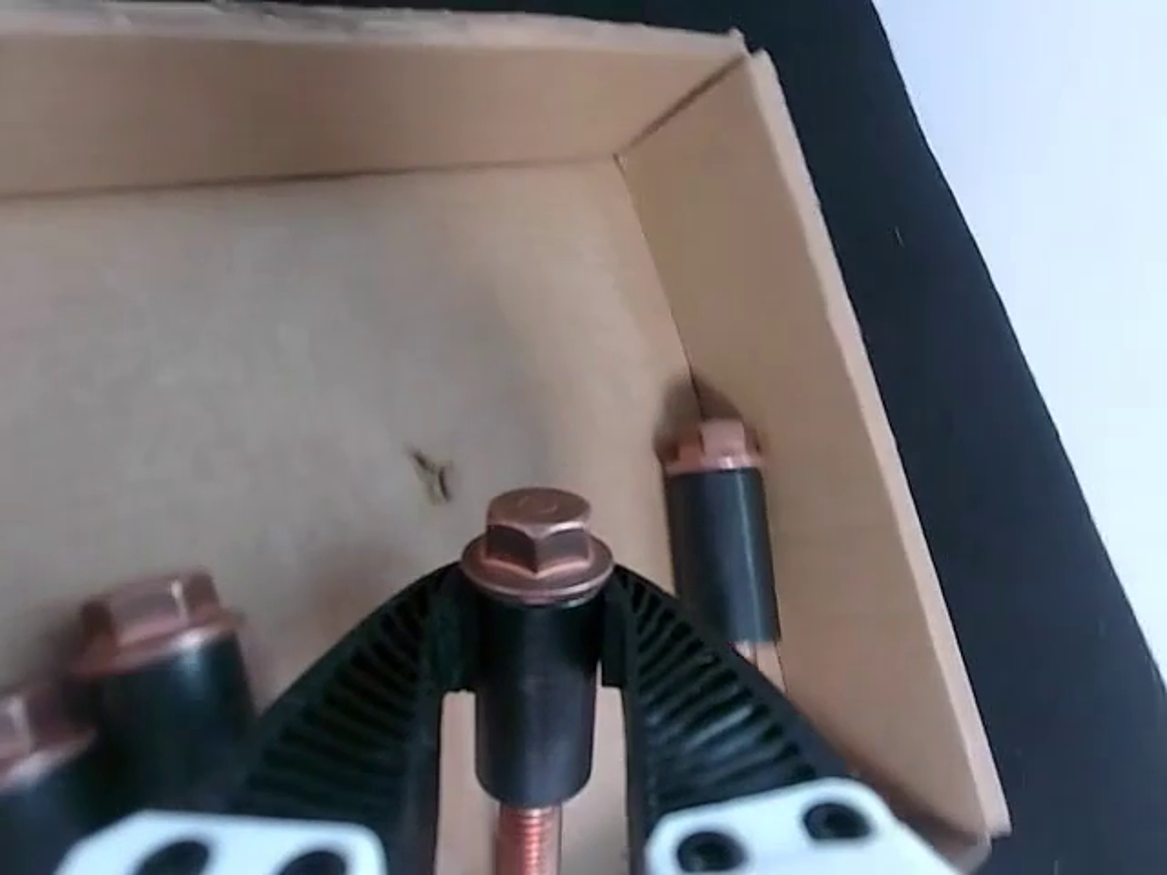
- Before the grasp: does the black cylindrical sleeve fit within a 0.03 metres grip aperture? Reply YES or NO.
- YES
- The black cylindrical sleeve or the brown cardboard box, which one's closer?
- the black cylindrical sleeve
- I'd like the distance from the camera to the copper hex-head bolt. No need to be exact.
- 0.11 metres
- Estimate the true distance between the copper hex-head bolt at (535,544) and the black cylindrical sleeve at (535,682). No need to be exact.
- 0.02 metres
